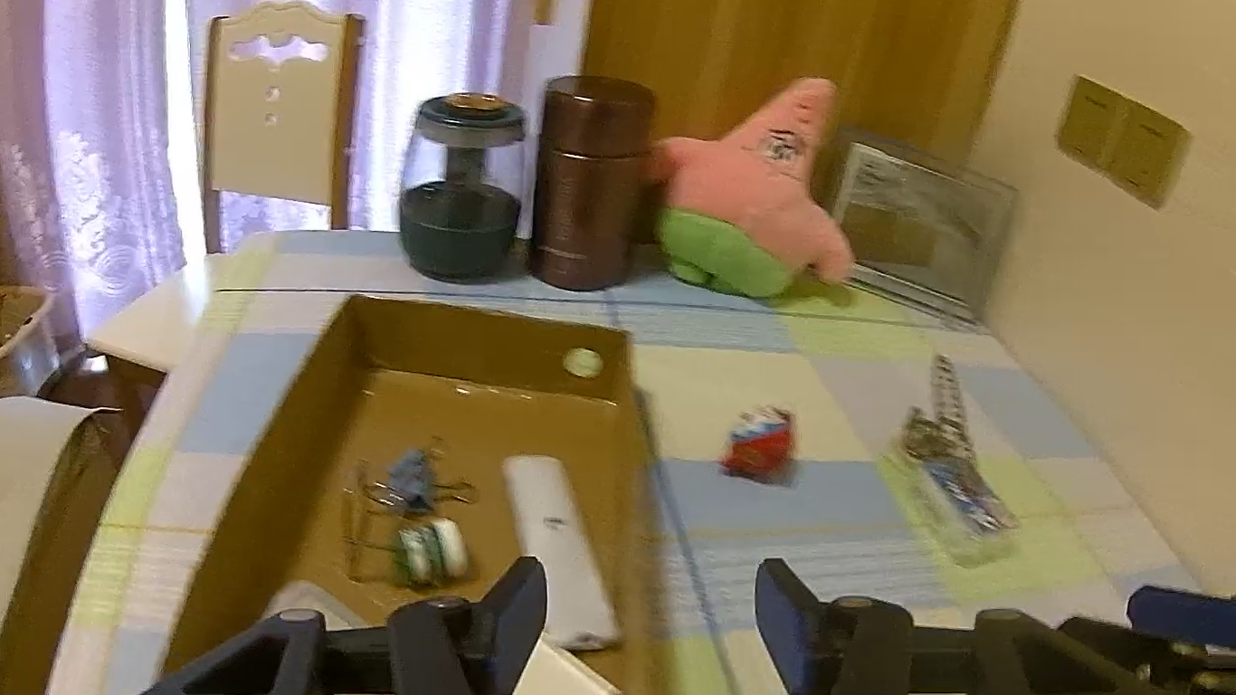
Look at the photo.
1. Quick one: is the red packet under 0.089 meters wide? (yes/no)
Yes.
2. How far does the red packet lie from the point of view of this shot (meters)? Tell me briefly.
Approximately 0.460 meters.
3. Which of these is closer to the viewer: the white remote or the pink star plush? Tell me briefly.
The white remote is nearer the lens.
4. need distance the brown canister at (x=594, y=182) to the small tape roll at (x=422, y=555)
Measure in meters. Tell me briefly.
Roughly 0.385 meters.
